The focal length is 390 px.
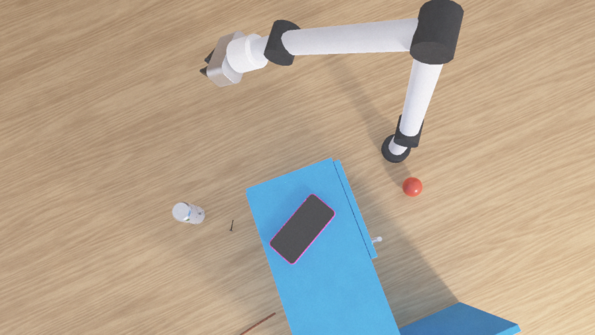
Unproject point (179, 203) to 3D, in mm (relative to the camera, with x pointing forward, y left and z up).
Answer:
(1040, 315, -97)

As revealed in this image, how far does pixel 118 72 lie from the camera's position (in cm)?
128.1

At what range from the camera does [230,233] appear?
45.25 inches

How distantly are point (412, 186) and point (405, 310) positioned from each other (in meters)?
0.34

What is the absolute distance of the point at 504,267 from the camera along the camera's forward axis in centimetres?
108.2

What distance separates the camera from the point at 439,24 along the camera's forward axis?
53.3 cm

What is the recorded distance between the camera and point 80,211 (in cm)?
119.2

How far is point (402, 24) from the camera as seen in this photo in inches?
22.77

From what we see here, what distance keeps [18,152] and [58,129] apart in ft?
0.47

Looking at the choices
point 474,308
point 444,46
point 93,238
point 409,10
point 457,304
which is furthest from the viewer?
point 409,10

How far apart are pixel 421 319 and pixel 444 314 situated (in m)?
0.07

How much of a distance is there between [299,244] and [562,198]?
814mm

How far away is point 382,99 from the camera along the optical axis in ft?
3.95

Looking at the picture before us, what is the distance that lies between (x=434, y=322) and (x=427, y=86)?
0.62 meters

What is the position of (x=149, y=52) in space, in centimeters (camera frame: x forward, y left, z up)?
(128.9, 48.9, 38.1)

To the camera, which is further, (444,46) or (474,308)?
(474,308)

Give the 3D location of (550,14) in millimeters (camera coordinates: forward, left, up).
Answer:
(1226, -797, 482)

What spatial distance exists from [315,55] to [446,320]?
848 mm

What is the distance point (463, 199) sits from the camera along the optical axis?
3.697ft

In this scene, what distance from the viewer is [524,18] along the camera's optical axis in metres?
1.23

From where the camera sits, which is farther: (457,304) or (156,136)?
(156,136)

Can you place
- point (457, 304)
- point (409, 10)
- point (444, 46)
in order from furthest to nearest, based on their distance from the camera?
point (409, 10)
point (457, 304)
point (444, 46)
